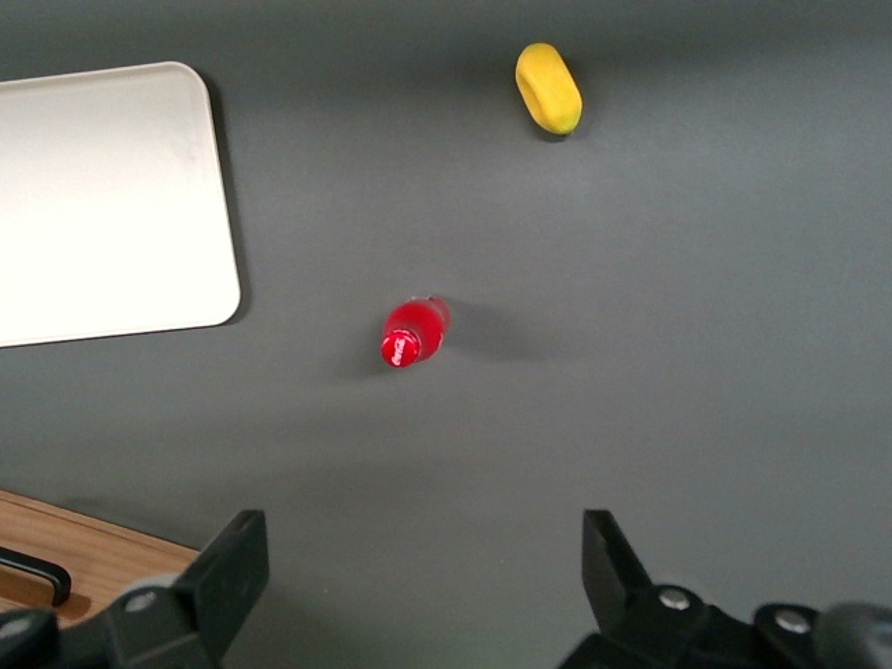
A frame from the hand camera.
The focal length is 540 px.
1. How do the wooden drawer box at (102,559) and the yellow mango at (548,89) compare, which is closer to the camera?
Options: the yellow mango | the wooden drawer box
the yellow mango
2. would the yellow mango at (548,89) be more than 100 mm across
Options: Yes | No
No
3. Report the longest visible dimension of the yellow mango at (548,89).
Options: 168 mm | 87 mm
87 mm
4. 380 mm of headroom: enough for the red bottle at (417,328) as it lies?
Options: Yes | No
Yes
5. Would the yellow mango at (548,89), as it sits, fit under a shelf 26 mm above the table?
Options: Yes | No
No
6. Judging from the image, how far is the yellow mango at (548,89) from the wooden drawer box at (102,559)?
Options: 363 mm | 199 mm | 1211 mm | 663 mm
663 mm
